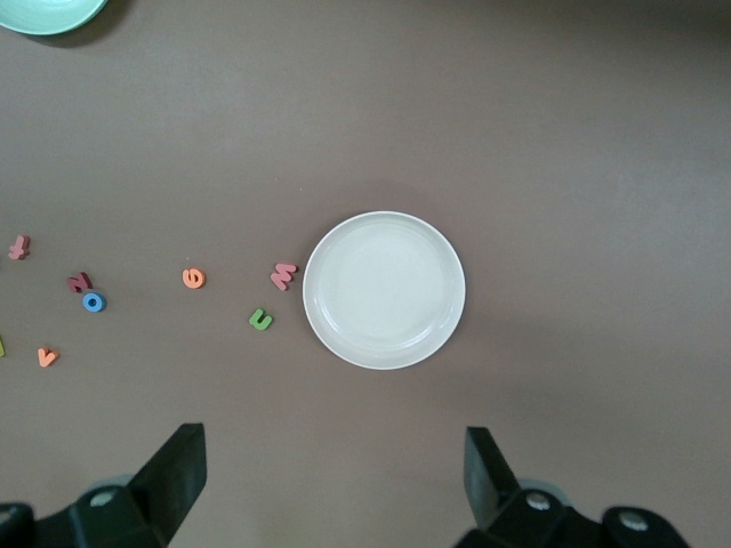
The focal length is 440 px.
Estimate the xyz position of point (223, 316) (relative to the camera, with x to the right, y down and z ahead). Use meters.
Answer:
(-0.189, 0.054, 0.577)

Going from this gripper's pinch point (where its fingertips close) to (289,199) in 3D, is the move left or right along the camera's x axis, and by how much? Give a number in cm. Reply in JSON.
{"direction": "left", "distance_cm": 8.6}

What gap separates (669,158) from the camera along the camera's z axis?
523 millimetres

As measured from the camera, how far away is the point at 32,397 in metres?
0.606

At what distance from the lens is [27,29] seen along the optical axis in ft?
1.640

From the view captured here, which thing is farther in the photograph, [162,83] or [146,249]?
[146,249]

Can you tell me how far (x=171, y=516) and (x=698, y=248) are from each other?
0.634m

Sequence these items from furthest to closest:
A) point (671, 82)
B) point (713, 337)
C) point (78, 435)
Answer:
point (78, 435) > point (713, 337) > point (671, 82)

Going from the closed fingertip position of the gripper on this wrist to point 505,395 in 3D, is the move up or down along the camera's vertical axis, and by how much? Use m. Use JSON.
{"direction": "down", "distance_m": 0.100}

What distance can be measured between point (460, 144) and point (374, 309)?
0.229 m

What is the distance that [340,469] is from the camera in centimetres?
61.4

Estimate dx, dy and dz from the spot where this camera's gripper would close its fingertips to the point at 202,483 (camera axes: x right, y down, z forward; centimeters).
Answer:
(-4.7, 1.2, -1.2)

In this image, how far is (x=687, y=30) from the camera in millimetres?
497

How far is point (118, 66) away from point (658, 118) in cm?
64.2

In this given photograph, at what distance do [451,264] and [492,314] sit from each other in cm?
9.1

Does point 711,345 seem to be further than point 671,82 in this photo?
Yes

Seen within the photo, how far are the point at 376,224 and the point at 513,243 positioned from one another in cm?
17.2

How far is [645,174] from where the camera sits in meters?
0.527

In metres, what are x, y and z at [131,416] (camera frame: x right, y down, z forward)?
(-0.328, 0.195, 0.608)

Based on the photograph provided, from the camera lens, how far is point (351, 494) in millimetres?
621

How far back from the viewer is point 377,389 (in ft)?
1.936

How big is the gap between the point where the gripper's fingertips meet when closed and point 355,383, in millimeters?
433

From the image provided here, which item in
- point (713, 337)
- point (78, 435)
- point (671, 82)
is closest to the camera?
point (671, 82)

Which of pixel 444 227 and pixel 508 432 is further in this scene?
pixel 508 432

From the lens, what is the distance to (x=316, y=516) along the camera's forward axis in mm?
629

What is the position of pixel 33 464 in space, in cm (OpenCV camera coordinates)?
(-47.8, 26.9, 62.6)

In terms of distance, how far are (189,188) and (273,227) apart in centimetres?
11.5
